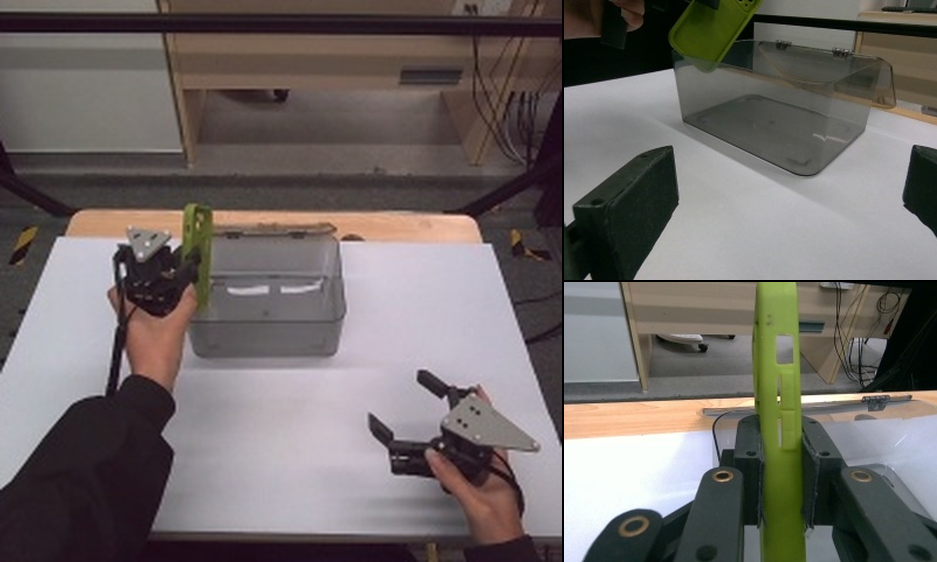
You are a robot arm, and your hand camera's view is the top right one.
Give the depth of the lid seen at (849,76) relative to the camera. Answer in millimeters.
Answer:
Depth: 233 mm.
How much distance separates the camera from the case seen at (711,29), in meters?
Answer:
Depth: 0.356 m.
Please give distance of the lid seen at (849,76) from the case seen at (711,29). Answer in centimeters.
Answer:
~21.4 cm
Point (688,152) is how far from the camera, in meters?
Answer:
The depth is 0.303 m.
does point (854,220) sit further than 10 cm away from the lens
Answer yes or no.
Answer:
yes
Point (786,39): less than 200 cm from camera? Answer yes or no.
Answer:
yes
